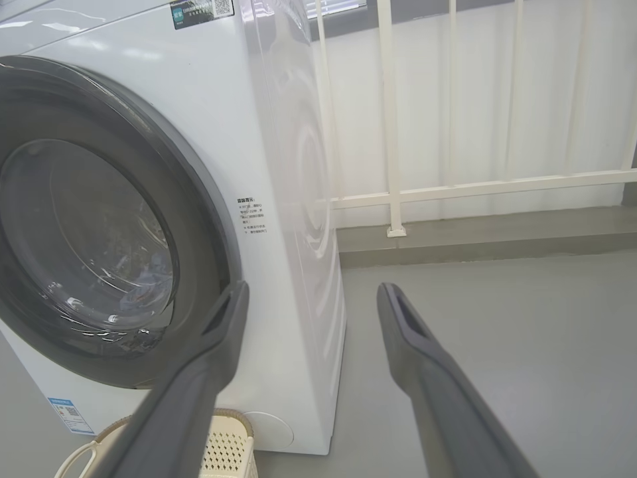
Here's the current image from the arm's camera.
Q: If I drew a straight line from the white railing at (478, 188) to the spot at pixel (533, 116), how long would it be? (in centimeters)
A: 28.6 centimeters
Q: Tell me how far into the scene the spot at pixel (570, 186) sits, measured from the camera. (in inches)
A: 47.1 inches
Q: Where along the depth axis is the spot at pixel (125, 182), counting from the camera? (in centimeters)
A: 43.3 centimeters
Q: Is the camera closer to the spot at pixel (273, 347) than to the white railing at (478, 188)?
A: yes
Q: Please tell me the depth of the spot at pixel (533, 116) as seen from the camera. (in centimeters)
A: 116.5 centimeters
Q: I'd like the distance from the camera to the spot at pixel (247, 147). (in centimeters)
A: 36.5 centimeters
